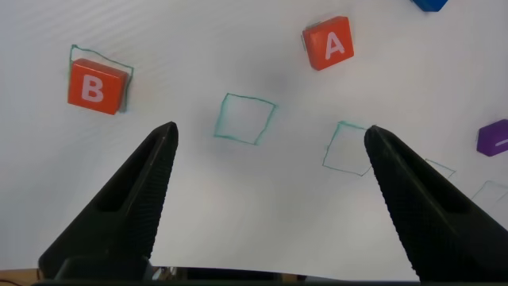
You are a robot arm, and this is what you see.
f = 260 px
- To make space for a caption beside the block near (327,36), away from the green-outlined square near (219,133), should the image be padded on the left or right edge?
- right
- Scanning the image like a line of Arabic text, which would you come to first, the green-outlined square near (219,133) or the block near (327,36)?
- the block
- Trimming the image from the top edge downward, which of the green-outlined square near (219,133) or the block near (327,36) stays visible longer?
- the green-outlined square
